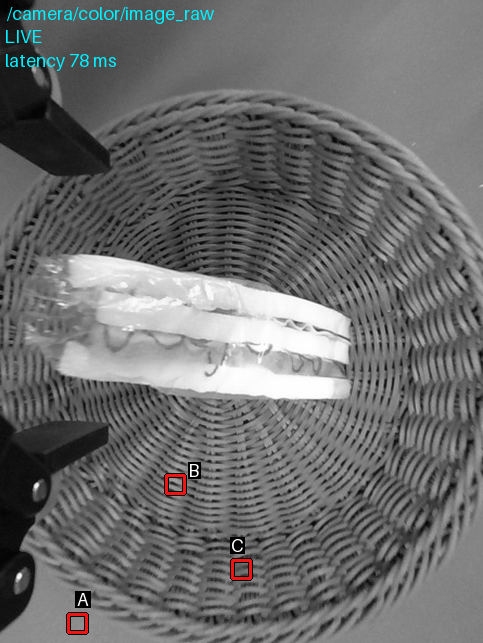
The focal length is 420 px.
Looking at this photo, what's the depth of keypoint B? Around 26.2 cm.
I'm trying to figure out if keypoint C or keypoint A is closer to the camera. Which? Keypoint C.
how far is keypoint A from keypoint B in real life Around 12.6 cm.
